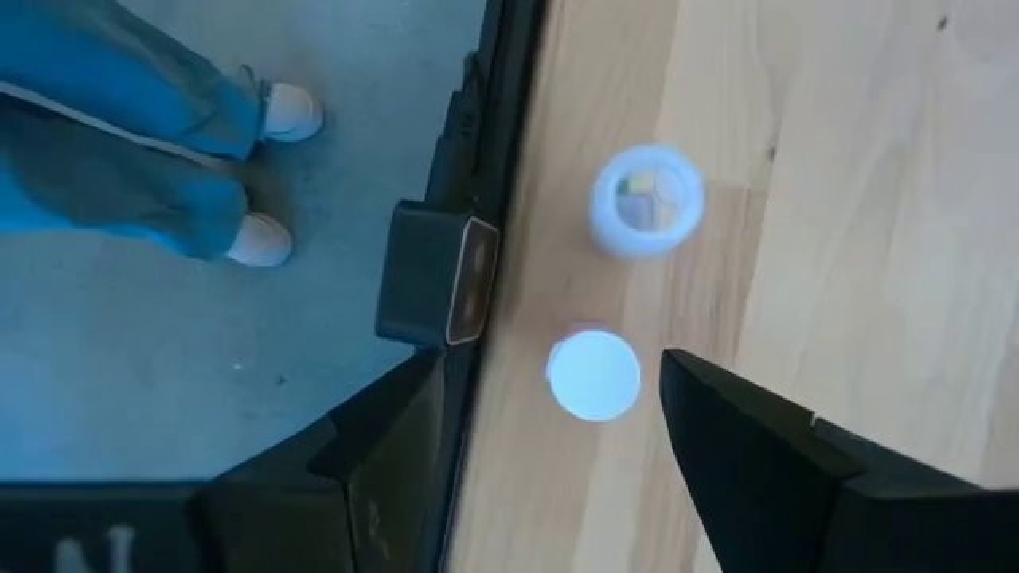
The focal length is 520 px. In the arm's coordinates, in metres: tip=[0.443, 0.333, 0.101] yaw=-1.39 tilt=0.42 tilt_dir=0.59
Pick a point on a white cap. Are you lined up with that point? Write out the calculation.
White cap: at (593, 371)
Where the gripper would land: (568, 352)
Gap right in the picture: about 0.007 m
Gap up in the picture: about -0.005 m
Picture right, in the arm's axes = (cos(yaw), sin(yaw)) = (cos(-1.39), sin(-1.39)) = (0.180, -0.984)
Picture up, in the arm's axes = (-sin(yaw), cos(yaw)) = (0.984, 0.180)
Move = gap right * picture right + gap up * picture up = 0.007 * (0.180, -0.984) + (-0.005) * (0.984, 0.180) = (-0.004, -0.008) m
Goal = tip + move = (0.443, 0.333) + (-0.004, -0.008) = (0.439, 0.325) m
Length of the move = sqrt((-0.004)^2 + (-0.008)^2) = 0.009 m
Lined up (within 0.02 m)? 0.009 < 0.02, so yes
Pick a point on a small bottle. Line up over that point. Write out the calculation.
Small bottle: at (648, 185)
Where the gripper would land: (568, 352)
Gap right in the picture: about 0.023 m
Gap up in the picture: about 0.048 m
Picture right, in the arm's axes = (cos(yaw), sin(yaw)) = (cos(-1.39), sin(-1.39)) = (0.180, -0.984)
Picture up, in the arm's axes = (-sin(yaw), cos(yaw)) = (0.984, 0.180)
Move = gap right * picture right + gap up * picture up = 0.023 * (0.180, -0.984) + 0.048 * (0.984, 0.180) = (0.051, -0.014) m
Goal = tip + move = (0.443, 0.333) + (0.051, -0.014) = (0.494, 0.319) m
Length of the move = sqrt(0.051^2 + (-0.014)^2) = 0.053 m
Already lined up (within 0.02 m)? 0.053 >= 0.02, so no
